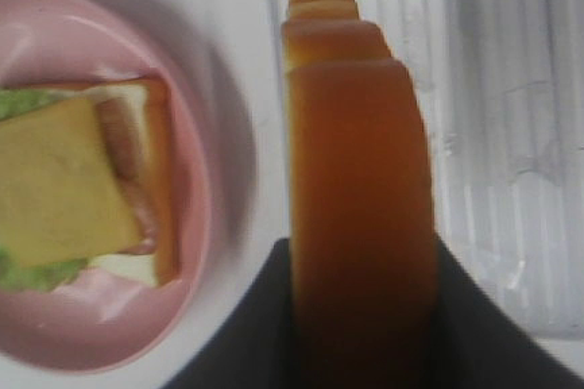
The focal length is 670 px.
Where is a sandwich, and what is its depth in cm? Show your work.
Location: (51, 173)
Endpoints: (46, 85), (57, 285)
Size in the image = √((57 - 46)² + (285 - 85)²) = 200 px
Real size ≈ 10.8 cm
Distance from the camera = focal length · real size / size in the image = 670 · 10.8 / 200 = 36.2 cm
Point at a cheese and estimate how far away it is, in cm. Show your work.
Location: (57, 207)
Endpoints: (26, 115), (76, 256)
Size in the image = √((76 - 26)² + (256 - 115)²) = 150 px
Real size ≈ 7.8 cm
Distance from the camera = focal length · real size / size in the image = 670 · 7.8 / 150 = 34.8 cm
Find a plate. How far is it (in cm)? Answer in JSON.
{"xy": [12, 34], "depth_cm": 37.8}
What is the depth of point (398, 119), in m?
0.083
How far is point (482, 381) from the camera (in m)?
0.073
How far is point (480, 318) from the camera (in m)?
0.087
